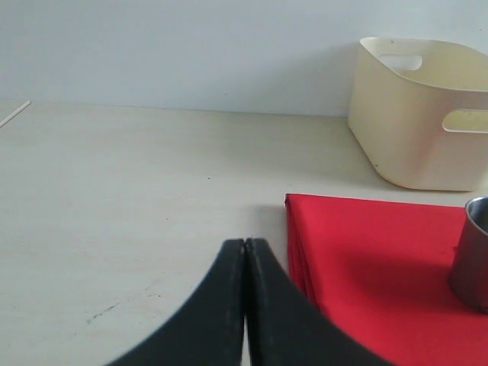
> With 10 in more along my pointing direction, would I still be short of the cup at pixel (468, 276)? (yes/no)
No.
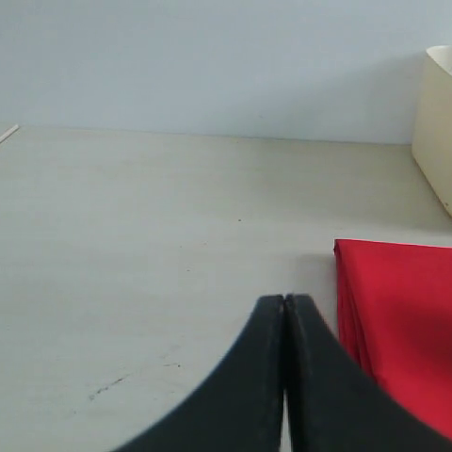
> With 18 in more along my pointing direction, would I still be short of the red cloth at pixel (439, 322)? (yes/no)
No.
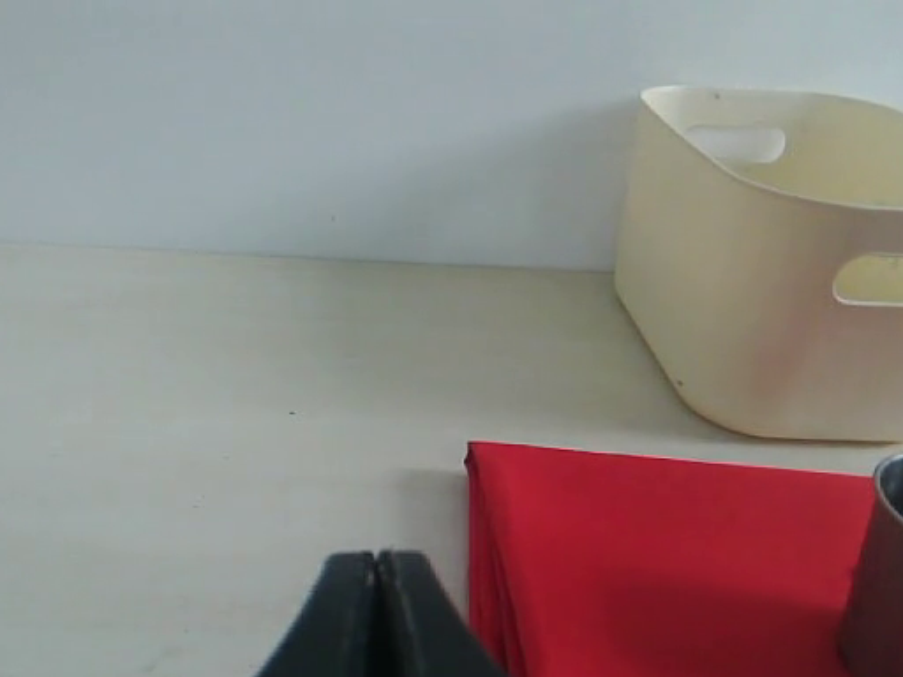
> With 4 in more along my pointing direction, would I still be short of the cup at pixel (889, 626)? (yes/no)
Yes.
